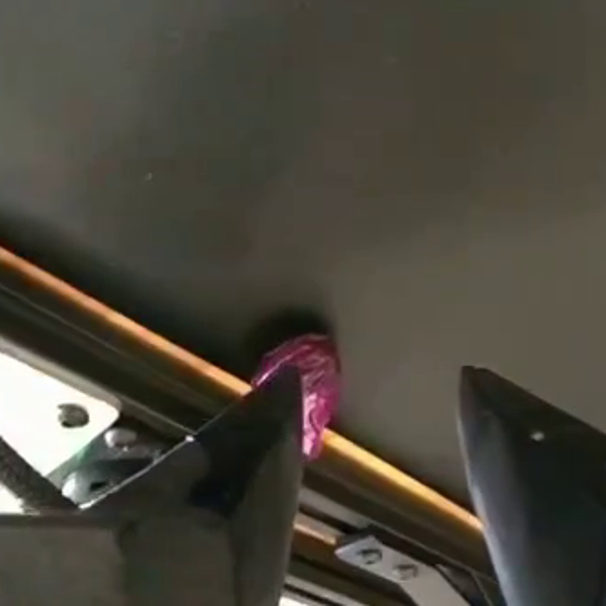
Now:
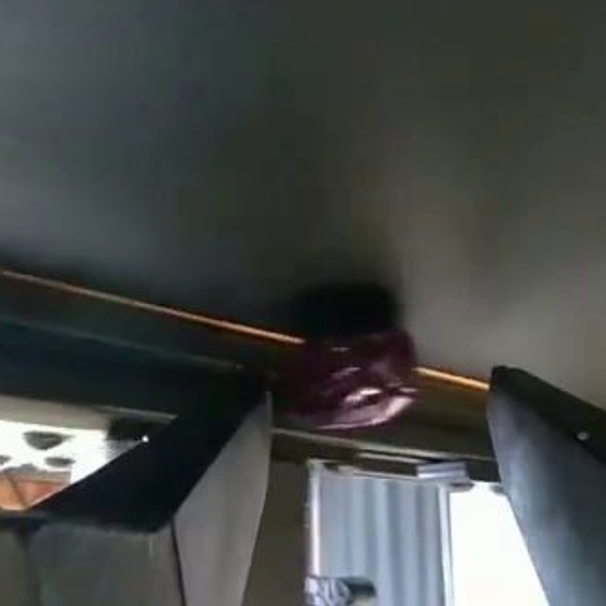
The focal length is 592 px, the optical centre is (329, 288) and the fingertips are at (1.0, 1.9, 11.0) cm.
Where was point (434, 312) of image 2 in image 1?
[352, 349]
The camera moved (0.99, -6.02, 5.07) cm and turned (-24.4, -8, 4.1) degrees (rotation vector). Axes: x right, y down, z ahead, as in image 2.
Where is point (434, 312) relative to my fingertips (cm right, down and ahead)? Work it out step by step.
Same point in image 1: (352, 349)
Lens distortion: small
Corrected for the turn = (352, 349) rotated by (24.4, 8, -4.1) degrees = (435, 83)
Shift in y = 83 - 312 = -229 px
Pixels from centre = 83 - 288 = -205 px
Depth = (focal length × move down - pixels from centre × move ahead) / shift = (592 × (-6.02) - (-205) × 5.07) / (-229) = (-3563.84 - (-1039.35)) / (-229) = -2524.49 / (-229) = 11.0 cm
Right of the camera = (x - centre x) × depth / focal length = (434 - 329) × 11.0 / 592 = 2.0 cm
Down from the camera = (y - centre y) × depth / focal length = (312 - 288) × 11.0 / 592 = 0.4 cm
From the fingertips = (right, down, depth) - fingertips = (2.0, 0.4, 11.0) - (1.0, 1.9, 11.0) = (1.0, -1.5, 0.0) cm
Would closing now pinch that exact spot? maybe
